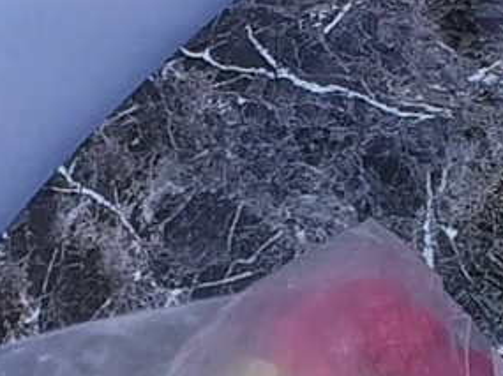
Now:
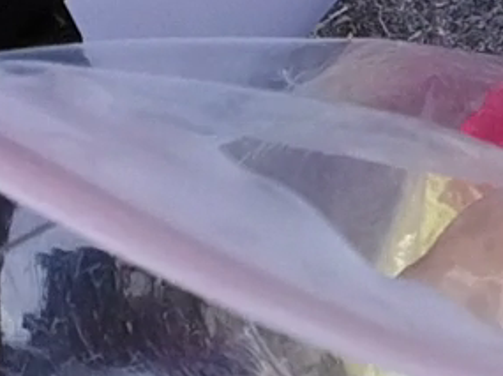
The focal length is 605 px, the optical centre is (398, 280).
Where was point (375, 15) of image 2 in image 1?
[163, 122]
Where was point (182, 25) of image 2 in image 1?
out of view
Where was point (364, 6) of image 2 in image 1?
[154, 109]
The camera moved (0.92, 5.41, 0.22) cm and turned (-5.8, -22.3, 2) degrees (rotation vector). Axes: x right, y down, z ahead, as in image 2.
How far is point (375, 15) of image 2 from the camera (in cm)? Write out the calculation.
Same point in image 1: (163, 122)
Lens distortion: too large to triangulate
Depth ≈ 50.3 cm
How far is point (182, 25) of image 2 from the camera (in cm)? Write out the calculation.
Same point in image 1: out of view, so can't triangulate
Depth ≈ 52.8 cm
